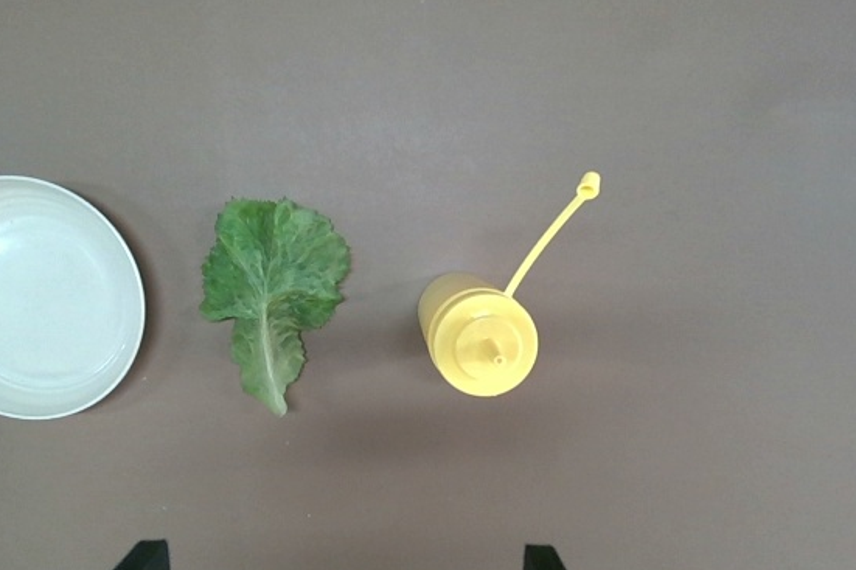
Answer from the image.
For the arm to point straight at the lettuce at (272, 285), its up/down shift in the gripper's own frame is 67 mm up.
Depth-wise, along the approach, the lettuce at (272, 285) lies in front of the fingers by 336 mm.
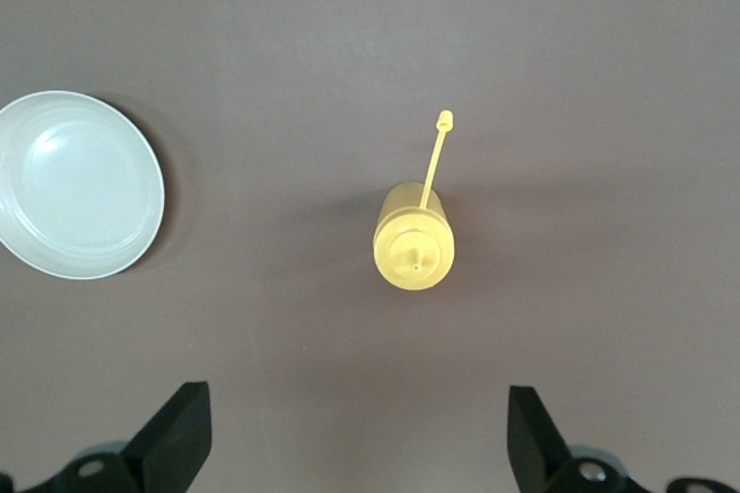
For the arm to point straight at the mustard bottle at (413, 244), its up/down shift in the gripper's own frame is 12 mm up.
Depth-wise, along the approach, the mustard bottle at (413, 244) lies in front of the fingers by 217 mm.
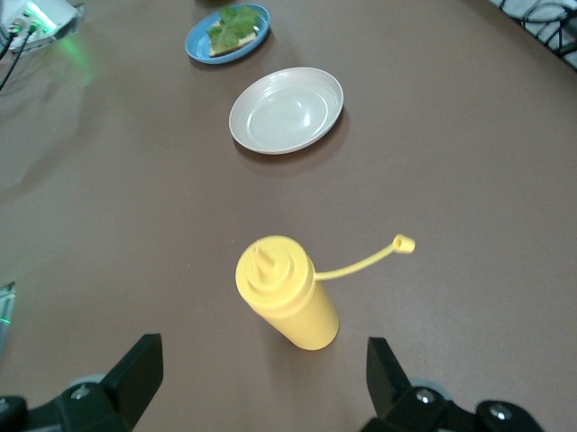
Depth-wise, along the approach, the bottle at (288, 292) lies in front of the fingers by 96 mm.
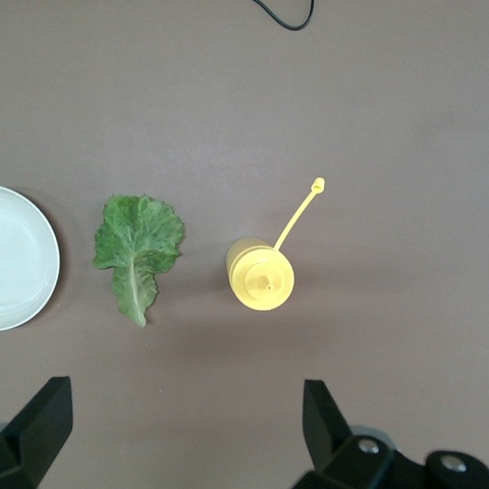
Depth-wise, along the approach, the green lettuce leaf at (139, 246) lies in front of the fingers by 371 mm.
